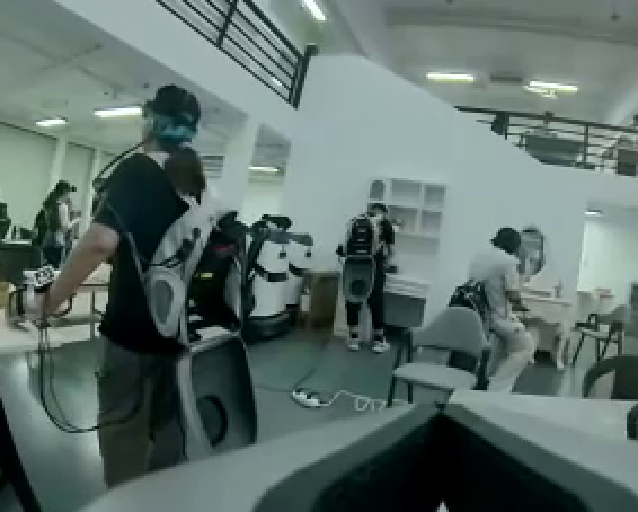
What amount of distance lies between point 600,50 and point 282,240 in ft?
21.544

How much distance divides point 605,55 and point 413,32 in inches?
157.40

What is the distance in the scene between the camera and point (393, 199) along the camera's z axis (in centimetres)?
380.8

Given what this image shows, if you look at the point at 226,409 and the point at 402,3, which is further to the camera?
the point at 402,3

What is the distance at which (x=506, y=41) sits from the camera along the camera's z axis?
5355 mm

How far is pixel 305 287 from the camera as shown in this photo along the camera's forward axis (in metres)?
3.787

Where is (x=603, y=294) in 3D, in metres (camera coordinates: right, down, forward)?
(4.588, 0.718, 4.316)

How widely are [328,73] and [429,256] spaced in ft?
9.559

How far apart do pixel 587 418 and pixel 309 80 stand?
5006 millimetres

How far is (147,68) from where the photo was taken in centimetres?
306.8

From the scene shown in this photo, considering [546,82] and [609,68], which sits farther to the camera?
[546,82]

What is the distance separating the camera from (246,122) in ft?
12.867

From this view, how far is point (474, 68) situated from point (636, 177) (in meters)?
4.608

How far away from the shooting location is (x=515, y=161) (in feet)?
10.792

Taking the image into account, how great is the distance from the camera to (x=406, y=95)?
3.831 metres

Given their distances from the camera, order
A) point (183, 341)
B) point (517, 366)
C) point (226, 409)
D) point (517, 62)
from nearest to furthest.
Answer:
point (183, 341) < point (226, 409) < point (517, 366) < point (517, 62)

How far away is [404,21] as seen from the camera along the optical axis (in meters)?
6.001

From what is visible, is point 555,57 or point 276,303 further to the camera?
point 555,57

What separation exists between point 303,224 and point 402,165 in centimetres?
143.3

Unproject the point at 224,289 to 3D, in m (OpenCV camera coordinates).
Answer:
(-0.317, 0.112, 1.187)

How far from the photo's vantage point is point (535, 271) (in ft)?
10.351

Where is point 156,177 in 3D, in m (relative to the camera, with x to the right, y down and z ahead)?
(-0.471, -0.217, 0.990)

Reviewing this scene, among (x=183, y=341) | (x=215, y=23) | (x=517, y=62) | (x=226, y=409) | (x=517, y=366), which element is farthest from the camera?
(x=517, y=62)
